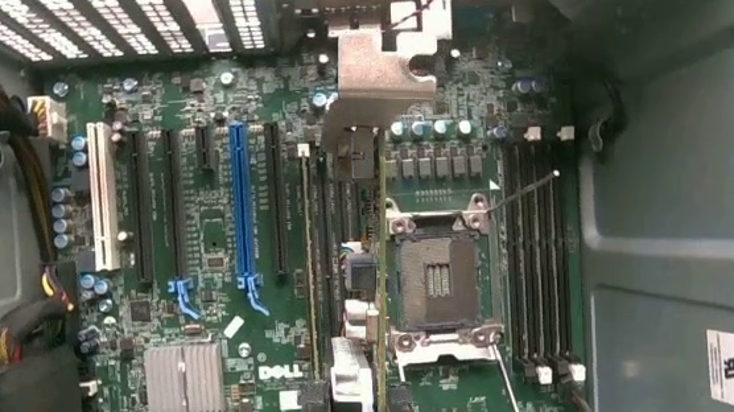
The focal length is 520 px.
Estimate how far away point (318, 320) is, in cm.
31.5
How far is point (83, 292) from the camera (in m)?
0.304
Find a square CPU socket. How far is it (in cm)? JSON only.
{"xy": [437, 266], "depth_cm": 31.9}
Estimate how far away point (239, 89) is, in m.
0.315
